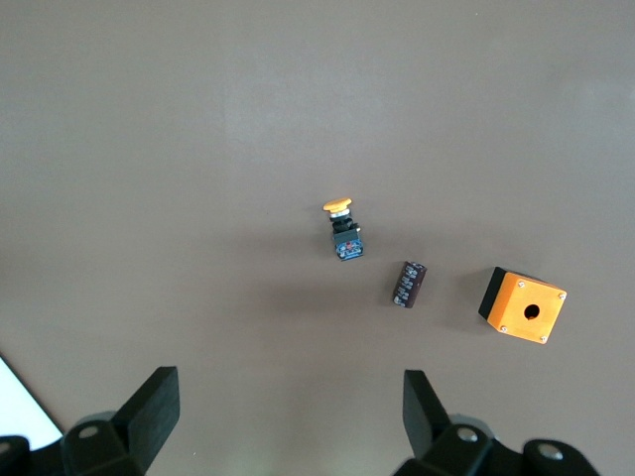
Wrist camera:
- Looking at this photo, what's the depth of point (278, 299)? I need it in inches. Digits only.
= 22.1
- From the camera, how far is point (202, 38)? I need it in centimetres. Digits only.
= 49.1
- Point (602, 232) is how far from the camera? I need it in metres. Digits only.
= 0.549
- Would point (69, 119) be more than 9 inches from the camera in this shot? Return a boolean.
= true
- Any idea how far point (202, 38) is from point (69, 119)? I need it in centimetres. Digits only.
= 20.9
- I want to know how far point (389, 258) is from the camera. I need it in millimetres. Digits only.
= 552
